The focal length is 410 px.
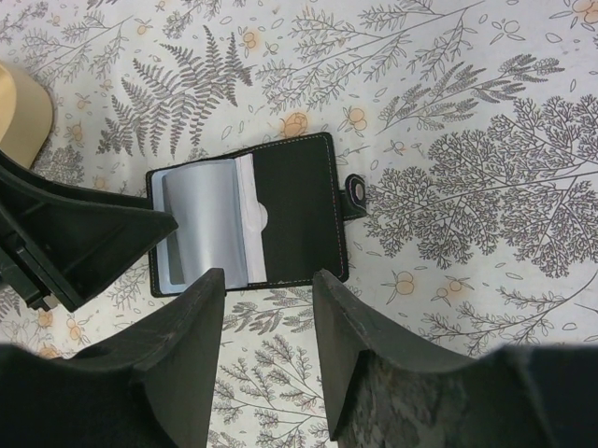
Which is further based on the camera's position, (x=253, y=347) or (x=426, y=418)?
(x=253, y=347)

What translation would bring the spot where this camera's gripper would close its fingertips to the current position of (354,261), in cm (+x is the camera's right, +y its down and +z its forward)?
(4.8, 0.6, 12.7)

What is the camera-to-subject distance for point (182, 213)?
30.2cm

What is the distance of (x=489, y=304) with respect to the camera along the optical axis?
0.823ft

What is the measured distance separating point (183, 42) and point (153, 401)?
330mm

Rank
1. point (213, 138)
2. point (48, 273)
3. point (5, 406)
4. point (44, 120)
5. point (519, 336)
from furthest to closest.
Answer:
point (44, 120), point (213, 138), point (519, 336), point (48, 273), point (5, 406)

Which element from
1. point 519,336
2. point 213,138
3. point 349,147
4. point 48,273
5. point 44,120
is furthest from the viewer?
point 44,120

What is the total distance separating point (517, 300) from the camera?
0.247m

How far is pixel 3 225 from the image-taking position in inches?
8.26

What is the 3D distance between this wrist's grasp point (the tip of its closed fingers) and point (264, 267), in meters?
0.141

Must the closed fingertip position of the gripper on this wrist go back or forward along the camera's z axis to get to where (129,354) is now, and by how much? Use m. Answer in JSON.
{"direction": "back", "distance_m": 0.078}

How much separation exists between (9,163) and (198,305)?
234 millimetres

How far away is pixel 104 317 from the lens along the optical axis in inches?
13.10

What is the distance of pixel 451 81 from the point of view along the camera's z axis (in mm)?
267

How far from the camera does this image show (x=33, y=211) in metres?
0.211

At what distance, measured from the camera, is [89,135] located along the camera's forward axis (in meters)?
0.351

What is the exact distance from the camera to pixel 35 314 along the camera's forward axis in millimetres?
357

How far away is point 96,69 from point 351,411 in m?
0.381

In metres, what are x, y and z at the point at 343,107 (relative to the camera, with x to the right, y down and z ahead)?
(0.030, -0.081, 0.286)

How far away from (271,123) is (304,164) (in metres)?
0.044

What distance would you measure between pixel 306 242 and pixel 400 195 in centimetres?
6.9

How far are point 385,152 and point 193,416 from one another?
222 millimetres

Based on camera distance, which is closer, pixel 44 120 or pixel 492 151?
pixel 492 151

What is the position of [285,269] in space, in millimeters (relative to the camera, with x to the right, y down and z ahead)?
(-10, 32, 282)

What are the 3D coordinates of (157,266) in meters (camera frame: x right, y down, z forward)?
(-0.112, 0.033, 0.311)

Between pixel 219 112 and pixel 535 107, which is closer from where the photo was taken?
pixel 535 107

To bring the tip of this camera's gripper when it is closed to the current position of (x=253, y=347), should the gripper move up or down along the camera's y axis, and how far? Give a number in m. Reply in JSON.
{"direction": "down", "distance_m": 0.070}
